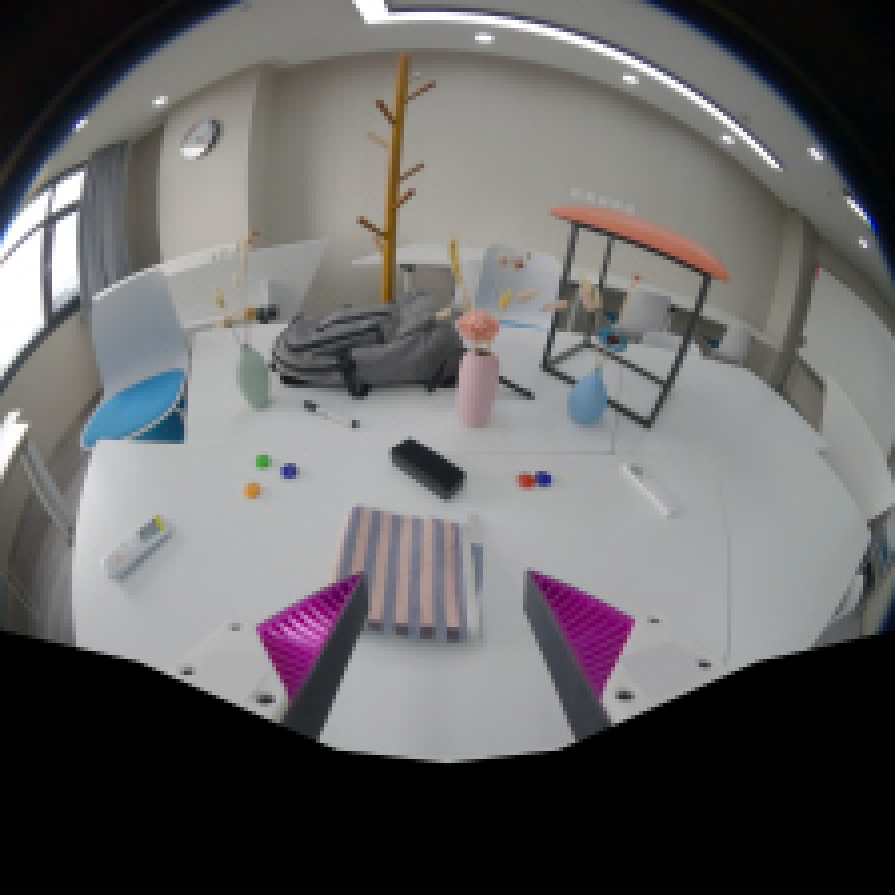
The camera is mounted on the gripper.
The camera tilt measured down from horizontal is 41 degrees.
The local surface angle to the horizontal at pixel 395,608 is 8 degrees.
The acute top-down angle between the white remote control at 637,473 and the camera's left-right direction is 63 degrees.
